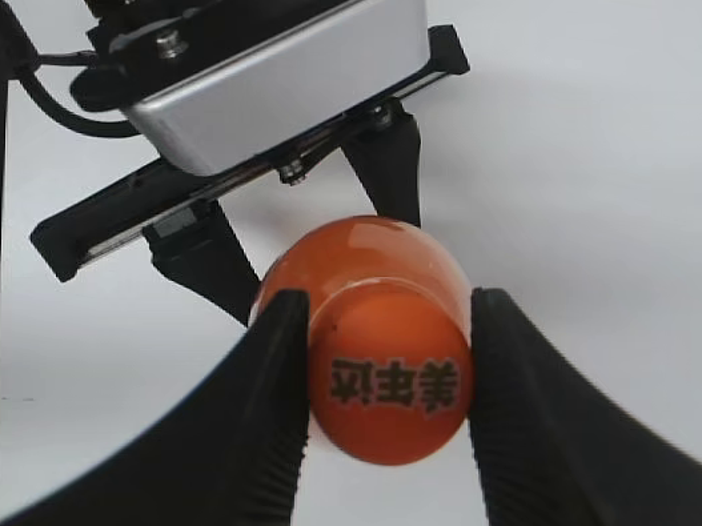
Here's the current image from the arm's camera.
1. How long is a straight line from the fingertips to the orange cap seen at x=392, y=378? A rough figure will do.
Right now, the orange cap seen at x=392, y=378 is 1 cm from the gripper tips.
